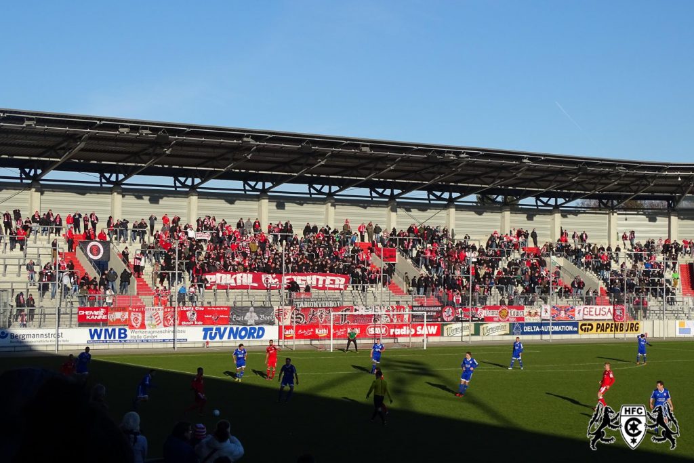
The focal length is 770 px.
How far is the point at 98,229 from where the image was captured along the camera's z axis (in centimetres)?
5972

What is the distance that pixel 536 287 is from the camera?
208ft

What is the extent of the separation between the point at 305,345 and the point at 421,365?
12288 millimetres

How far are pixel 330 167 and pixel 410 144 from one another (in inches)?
290

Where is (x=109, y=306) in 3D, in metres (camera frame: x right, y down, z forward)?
(-13.81, 4.37, 44.72)

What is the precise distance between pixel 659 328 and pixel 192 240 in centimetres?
3725

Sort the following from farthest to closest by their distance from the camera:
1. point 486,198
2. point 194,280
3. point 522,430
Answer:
point 486,198
point 194,280
point 522,430

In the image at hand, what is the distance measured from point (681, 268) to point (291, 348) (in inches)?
1745

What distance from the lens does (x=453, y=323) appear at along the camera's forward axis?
54469 mm

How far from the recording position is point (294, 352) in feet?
149

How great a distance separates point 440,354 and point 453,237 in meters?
26.6

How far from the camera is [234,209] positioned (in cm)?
6500

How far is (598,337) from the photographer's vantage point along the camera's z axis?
59406mm

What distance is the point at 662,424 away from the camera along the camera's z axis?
2067 centimetres

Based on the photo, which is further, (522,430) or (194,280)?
(194,280)

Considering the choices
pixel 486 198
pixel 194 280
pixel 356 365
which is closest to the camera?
pixel 356 365

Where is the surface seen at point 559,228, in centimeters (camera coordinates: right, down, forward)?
(2108, -34, 7631)

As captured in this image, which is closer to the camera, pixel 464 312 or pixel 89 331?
pixel 89 331

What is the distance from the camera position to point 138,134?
168ft

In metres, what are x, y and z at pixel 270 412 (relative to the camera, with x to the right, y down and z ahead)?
(-2.45, 5.76, 24.47)

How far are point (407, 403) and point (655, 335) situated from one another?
40661mm

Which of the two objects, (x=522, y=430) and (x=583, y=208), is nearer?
(x=522, y=430)

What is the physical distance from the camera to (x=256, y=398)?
90.1 ft
